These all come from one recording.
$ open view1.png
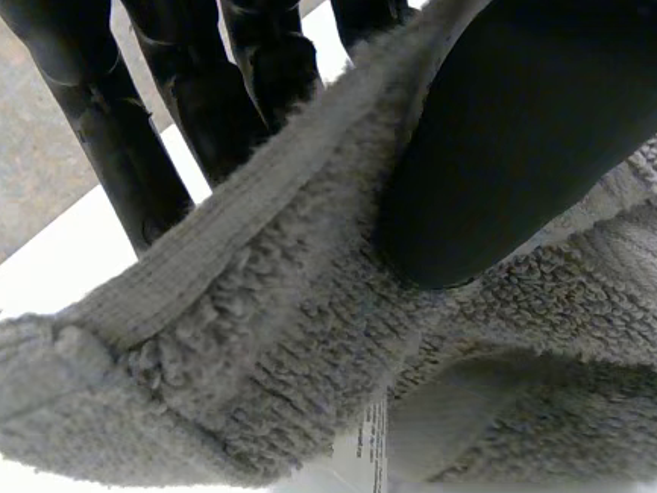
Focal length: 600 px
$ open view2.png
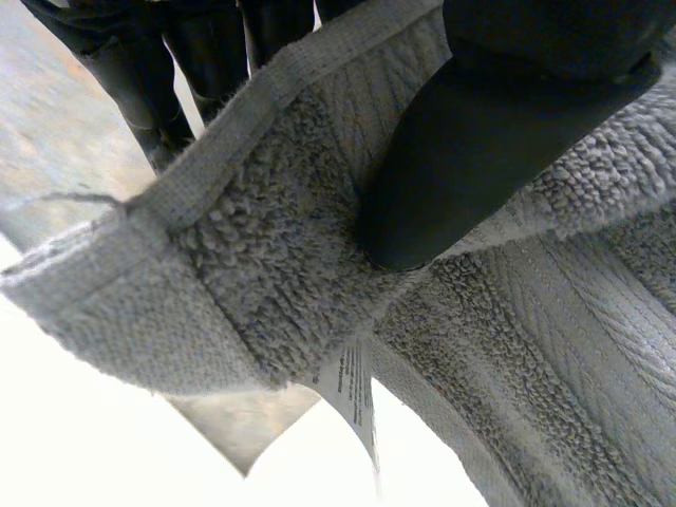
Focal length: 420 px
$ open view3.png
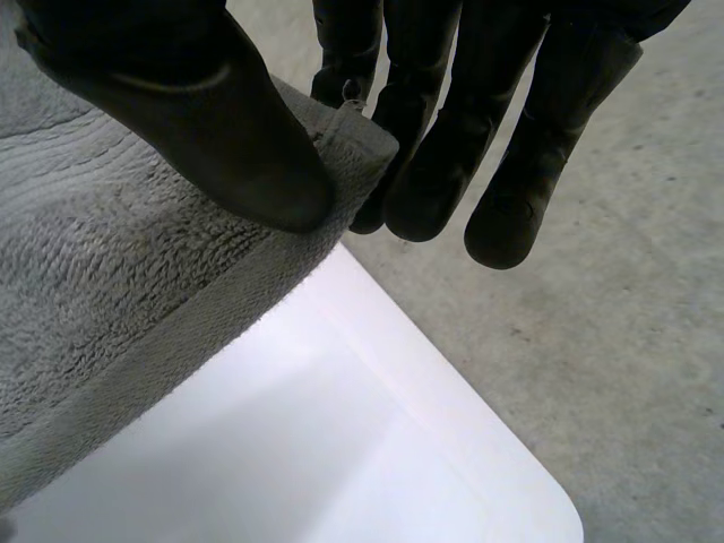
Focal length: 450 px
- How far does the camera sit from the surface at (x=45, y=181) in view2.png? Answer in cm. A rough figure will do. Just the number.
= 56
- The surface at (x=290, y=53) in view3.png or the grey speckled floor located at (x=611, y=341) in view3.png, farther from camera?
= surface at (x=290, y=53) in view3.png
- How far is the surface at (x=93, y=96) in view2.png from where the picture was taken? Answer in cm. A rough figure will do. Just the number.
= 55
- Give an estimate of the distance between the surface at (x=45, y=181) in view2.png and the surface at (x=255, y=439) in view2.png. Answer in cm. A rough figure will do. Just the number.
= 48
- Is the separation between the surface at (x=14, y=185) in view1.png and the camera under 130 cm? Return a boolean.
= true
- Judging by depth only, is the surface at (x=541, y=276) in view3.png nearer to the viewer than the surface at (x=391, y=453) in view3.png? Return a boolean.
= false
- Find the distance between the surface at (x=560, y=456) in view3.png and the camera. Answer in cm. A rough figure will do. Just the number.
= 61
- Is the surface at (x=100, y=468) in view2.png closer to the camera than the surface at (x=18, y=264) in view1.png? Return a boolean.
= true
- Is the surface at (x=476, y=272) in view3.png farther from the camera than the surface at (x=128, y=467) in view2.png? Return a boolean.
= true
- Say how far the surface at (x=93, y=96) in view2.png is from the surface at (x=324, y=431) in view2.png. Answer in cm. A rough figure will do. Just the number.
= 56
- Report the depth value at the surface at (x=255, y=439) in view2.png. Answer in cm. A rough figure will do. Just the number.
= 65
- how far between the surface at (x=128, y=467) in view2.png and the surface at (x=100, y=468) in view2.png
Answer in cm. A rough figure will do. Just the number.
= 3
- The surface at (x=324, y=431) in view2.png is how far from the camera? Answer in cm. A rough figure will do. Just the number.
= 58
